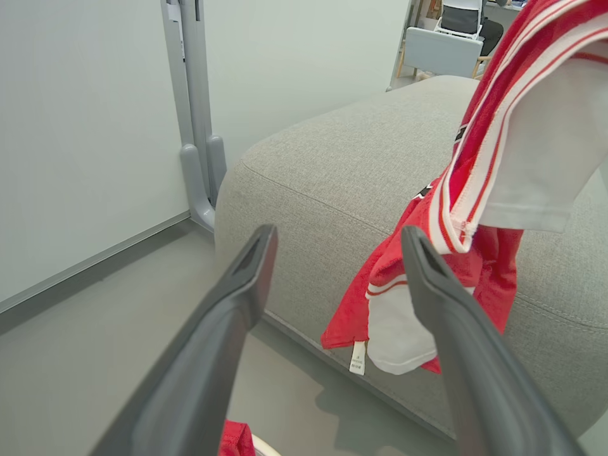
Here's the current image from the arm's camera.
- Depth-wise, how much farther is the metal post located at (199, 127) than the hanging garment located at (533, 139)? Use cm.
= 50.7
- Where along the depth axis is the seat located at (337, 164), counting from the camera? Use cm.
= 41.9
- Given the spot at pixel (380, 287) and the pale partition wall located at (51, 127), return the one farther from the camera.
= pale partition wall located at (51, 127)
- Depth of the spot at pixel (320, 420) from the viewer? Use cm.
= 47.0
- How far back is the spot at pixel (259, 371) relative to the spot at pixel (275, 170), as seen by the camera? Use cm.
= 10.2
